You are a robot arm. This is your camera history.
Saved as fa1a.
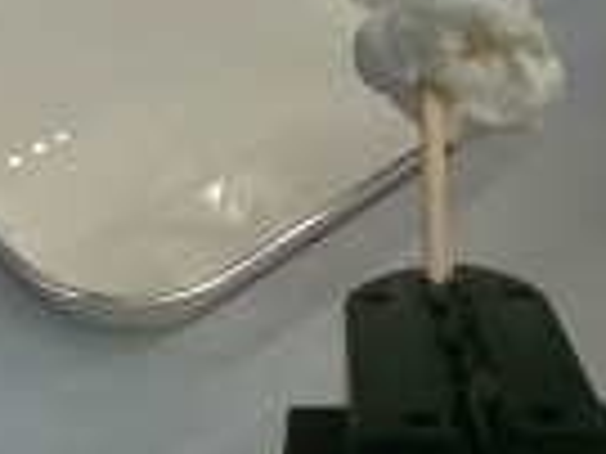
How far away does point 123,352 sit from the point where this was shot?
about 208 millimeters
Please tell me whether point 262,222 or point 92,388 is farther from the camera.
point 262,222
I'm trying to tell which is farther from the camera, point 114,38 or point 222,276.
point 114,38
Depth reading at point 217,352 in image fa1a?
about 211 millimeters
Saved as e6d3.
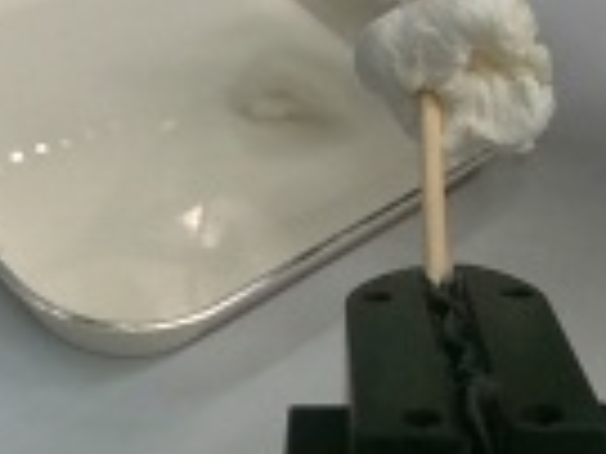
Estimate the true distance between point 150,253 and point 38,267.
about 26 millimeters
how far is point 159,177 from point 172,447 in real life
about 79 millimeters
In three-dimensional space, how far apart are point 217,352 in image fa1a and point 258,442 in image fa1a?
about 24 millimeters
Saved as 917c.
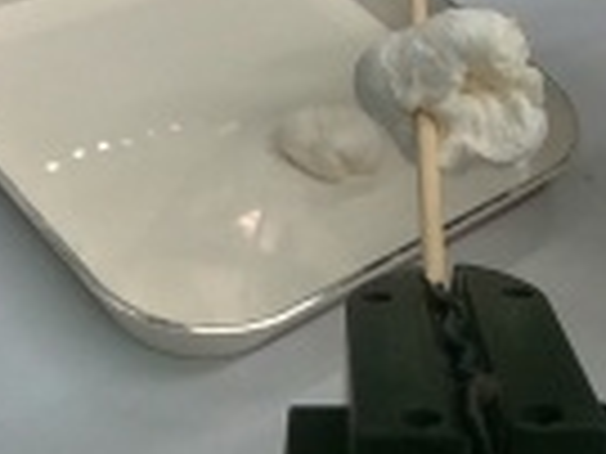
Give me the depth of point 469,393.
about 86 millimeters
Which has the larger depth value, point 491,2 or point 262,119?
point 491,2
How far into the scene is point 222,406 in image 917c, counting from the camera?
about 211 millimeters
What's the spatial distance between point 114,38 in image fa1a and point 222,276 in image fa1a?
about 101 millimeters
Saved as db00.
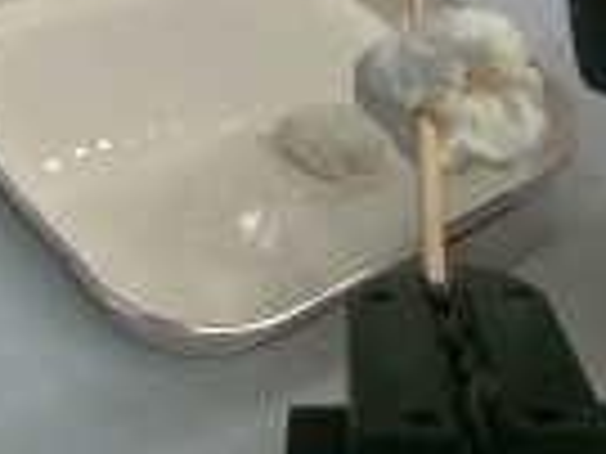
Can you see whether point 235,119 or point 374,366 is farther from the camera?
point 235,119
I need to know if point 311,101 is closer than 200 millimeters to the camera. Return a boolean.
false
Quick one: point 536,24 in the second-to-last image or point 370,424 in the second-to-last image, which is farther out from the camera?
point 536,24 in the second-to-last image
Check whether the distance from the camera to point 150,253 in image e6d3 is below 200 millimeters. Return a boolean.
false
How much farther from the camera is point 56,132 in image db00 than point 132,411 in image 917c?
52 millimeters
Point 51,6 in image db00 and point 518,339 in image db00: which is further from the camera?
point 51,6 in image db00
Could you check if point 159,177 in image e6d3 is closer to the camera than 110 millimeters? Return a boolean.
false
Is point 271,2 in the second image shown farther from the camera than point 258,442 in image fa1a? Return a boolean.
true
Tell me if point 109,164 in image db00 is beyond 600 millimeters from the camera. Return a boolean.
false
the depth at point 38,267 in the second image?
about 227 millimeters
